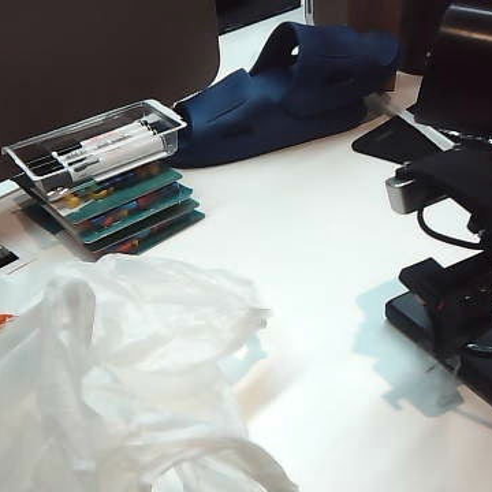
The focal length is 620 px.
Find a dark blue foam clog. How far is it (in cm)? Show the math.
Position in the image: (283, 85)
Endpoints: (268, 38), (297, 143)
Size in pixels = √((297 - 268)² + (143 - 38)²) = 109 px
Physical size ≈ 13.2 cm
Depth = focal length × physical size / size in pixels = 620 × 13.2 / 109 = 75.1 cm
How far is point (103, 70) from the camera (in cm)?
74.8
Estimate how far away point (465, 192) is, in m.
0.389
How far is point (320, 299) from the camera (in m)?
0.528
